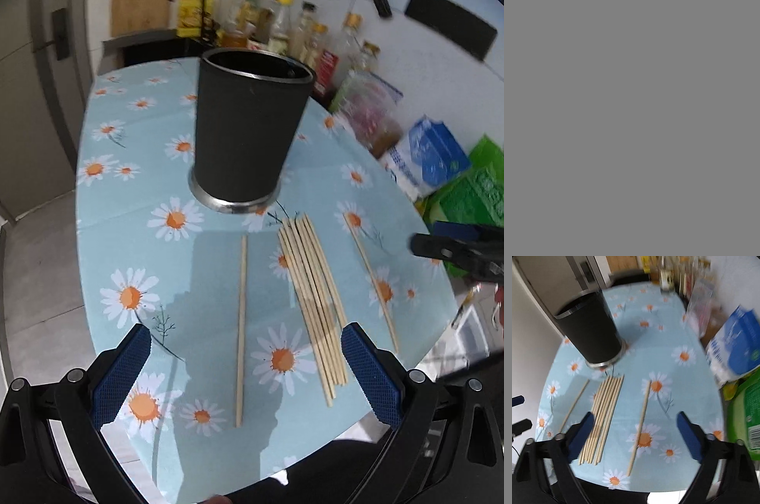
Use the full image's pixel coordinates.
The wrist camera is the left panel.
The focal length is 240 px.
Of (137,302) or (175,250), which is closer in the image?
(137,302)

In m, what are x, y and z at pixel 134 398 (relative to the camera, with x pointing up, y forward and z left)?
(-0.130, 0.165, 0.105)

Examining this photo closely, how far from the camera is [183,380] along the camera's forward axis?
184mm

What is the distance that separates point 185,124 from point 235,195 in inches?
7.72

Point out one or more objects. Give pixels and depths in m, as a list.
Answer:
- black cylindrical utensil holder (247,131): 0.186 m
- single wooden chopstick (241,329): 0.215 m

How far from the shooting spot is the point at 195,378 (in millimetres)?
187

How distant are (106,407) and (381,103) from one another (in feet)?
1.52

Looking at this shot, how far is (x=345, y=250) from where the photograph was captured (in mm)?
282

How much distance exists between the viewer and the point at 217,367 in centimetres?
19.5

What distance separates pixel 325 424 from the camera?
0.18 m

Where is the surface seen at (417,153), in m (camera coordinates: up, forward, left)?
(0.160, 0.292, -0.264)

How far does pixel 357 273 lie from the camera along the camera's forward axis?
0.27 m

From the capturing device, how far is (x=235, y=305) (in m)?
0.23

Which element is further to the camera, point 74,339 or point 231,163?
point 74,339

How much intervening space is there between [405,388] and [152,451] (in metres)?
0.21

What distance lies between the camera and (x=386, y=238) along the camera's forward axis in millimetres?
308

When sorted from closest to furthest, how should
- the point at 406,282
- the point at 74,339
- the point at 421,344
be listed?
the point at 421,344 < the point at 406,282 < the point at 74,339

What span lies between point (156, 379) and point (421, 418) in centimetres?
20.1
